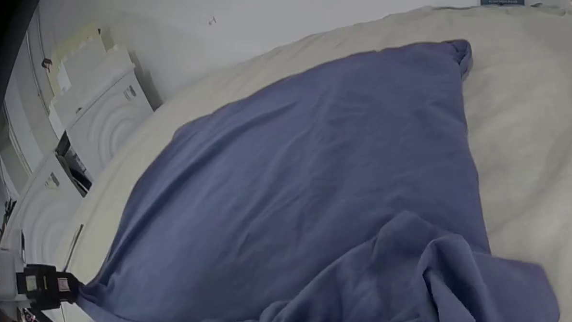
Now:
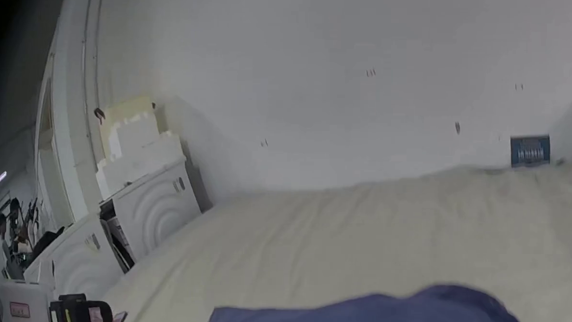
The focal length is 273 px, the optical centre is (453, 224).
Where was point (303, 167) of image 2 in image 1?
[253, 33]
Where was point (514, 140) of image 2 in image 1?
out of view
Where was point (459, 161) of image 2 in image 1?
[422, 4]
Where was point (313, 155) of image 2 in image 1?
[264, 18]
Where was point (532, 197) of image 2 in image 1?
[501, 17]
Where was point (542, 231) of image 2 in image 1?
[510, 34]
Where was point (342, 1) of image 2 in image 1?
out of view
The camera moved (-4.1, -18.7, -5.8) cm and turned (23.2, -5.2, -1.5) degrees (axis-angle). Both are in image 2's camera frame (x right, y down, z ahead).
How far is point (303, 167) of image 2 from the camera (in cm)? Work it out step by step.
Same point in image 1: (253, 33)
Lens distortion: too large to triangulate
Depth by eye ≈ 121.2 cm
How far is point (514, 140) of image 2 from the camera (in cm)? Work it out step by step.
Same point in image 1: out of view, so can't triangulate
Depth by eye ≈ 114.0 cm
